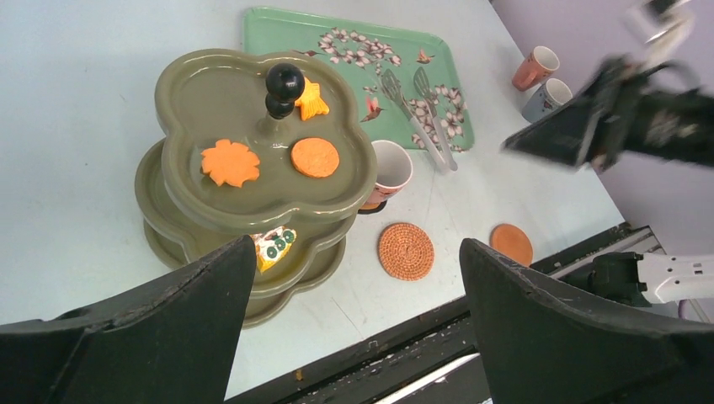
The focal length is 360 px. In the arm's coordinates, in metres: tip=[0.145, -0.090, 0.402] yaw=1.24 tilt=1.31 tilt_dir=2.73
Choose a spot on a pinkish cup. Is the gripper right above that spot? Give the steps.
Pinkish cup: at (395, 168)
Where the gripper would land: (274, 328)
Offset right in the picture ≈ 0.157 m
Offset up in the picture ≈ 0.230 m
Picture right, in the arm's axes = (cos(yaw), sin(yaw)) = (cos(1.24), sin(1.24)) = (0.325, 0.946)
Picture up, in the arm's axes = (-sin(yaw), cos(yaw)) = (-0.946, 0.325)
Move = offset right · picture right + offset up · picture up = 0.157 · (0.325, 0.946) + 0.230 · (-0.946, 0.325) = (-0.167, 0.223) m
Goal = tip + move = (0.145, -0.090) + (-0.167, 0.223) = (-0.022, 0.133) m
Length of the move = √((-0.167)² + 0.223²) = 0.279 m
Lined up (within 0.02 m)? 0.279 ≥ 0.02, so no
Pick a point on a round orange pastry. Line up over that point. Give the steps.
Round orange pastry: at (313, 155)
Where the gripper would land: (274, 328)
Offset right in the picture ≈ 0.004 m
Offset up in the picture ≈ 0.128 m
Picture right, in the arm's axes = (cos(yaw), sin(yaw)) = (cos(1.24), sin(1.24)) = (0.325, 0.946)
Picture up, in the arm's axes = (-sin(yaw), cos(yaw)) = (-0.946, 0.325)
Move = offset right · picture right + offset up · picture up = 0.004 · (0.325, 0.946) + 0.128 · (-0.946, 0.325) = (-0.120, 0.045) m
Goal = tip + move = (0.145, -0.090) + (-0.120, 0.045) = (0.025, -0.045) m
Length of the move = √((-0.120)² + 0.045²) = 0.128 m
Lined up before moving (within 0.02 m)? 0.128 ≥ 0.02, so no
